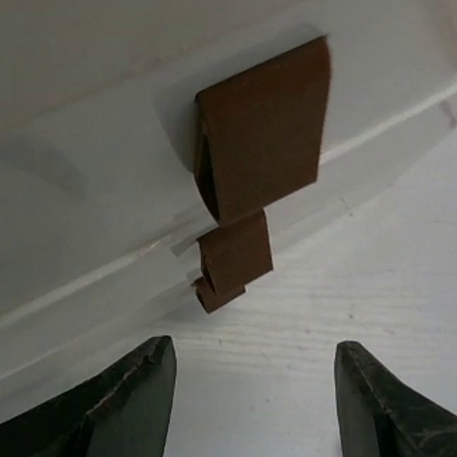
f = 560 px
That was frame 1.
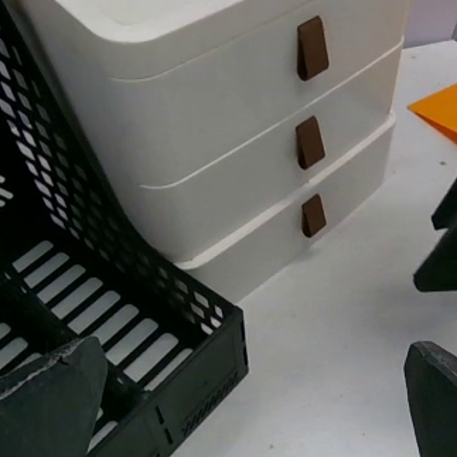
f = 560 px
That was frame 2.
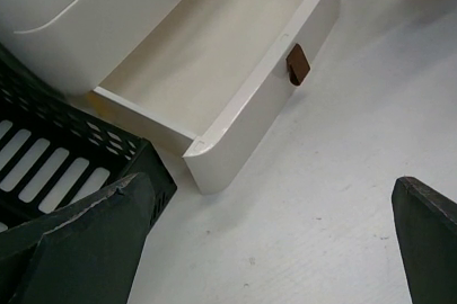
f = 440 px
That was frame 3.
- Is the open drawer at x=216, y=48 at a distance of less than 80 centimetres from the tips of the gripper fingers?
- yes
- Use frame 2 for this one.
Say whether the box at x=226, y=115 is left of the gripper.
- yes
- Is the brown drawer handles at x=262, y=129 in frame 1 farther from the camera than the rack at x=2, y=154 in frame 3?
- no
